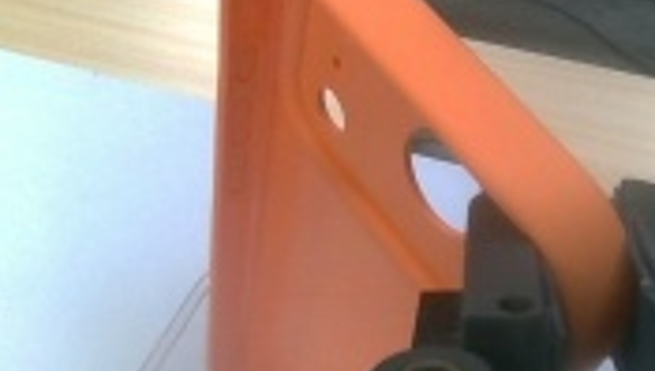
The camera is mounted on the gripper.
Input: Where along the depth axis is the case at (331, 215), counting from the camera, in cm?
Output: 16.5 centimeters
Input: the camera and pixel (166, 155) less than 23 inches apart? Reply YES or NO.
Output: YES
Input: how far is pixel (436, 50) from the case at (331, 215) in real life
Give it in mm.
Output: 70 millimeters
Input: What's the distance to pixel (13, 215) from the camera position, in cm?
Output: 35.9 centimeters
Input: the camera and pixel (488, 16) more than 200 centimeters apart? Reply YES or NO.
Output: NO
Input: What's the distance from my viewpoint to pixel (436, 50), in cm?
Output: 10.0 centimeters
